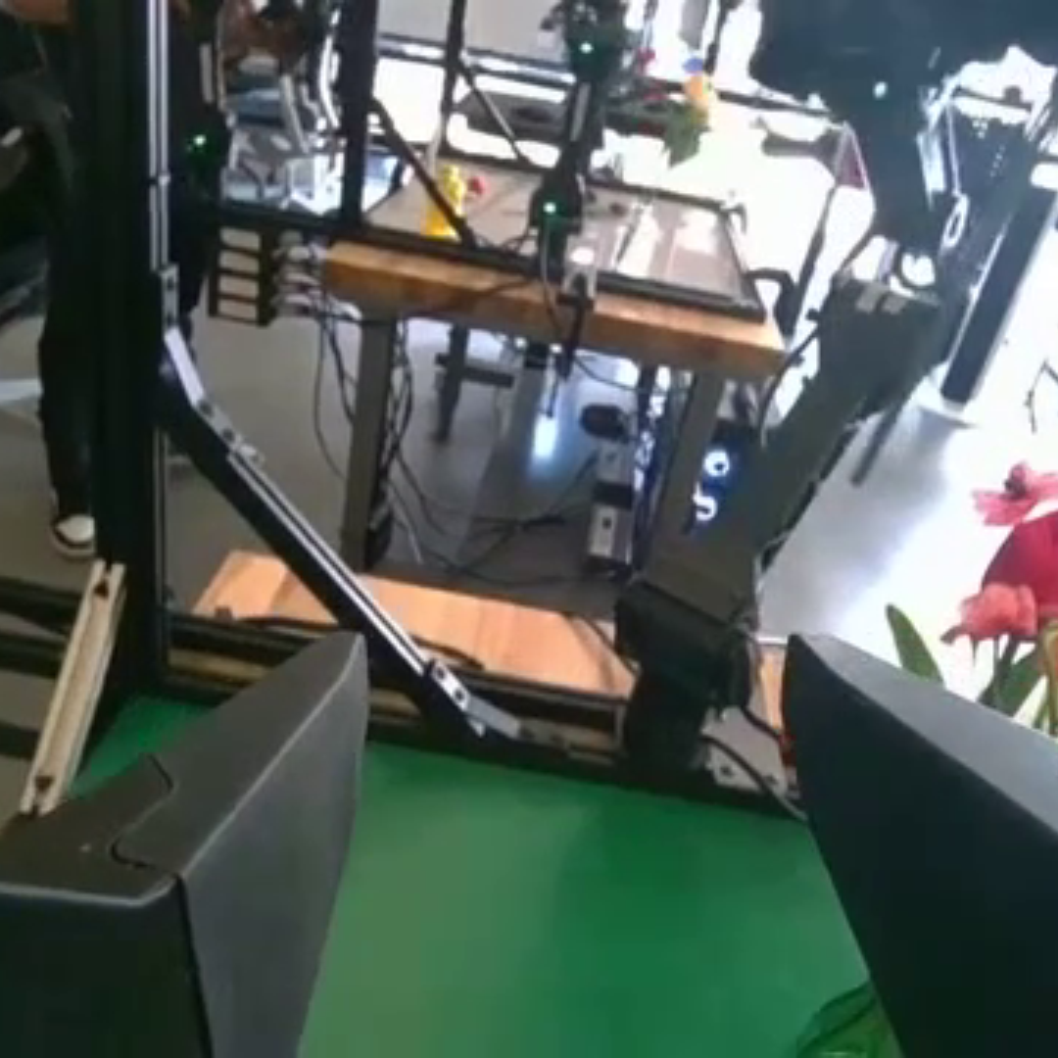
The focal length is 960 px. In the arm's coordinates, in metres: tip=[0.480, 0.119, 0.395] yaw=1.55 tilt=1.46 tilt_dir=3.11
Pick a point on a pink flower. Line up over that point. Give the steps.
Pink flower: at (1000, 612)
Going straight down, the gripper lands: below the picture
Offset right in the picture: about 0.150 m
Offset up in the picture: about 0.156 m
Picture right, in the arm's axes = (cos(yaw), sin(yaw)) = (cos(1.55), sin(1.55)) = (0.021, 1.000)
Picture up, in the arm's axes = (-sin(yaw), cos(yaw)) = (-1.000, 0.021)
Move = offset right * picture right + offset up * picture up = 0.150 * (0.021, 1.000) + 0.156 * (-1.000, 0.021) = (-0.153, 0.153) m
Target = tip + move = (0.480, 0.119) + (-0.153, 0.153) = (0.327, 0.272) m
Length of the move = sqrt((-0.153)^2 + 0.153^2) = 0.216 m
Lined up to begin with (within 0.02 m)? 0.216 >= 0.02, so no
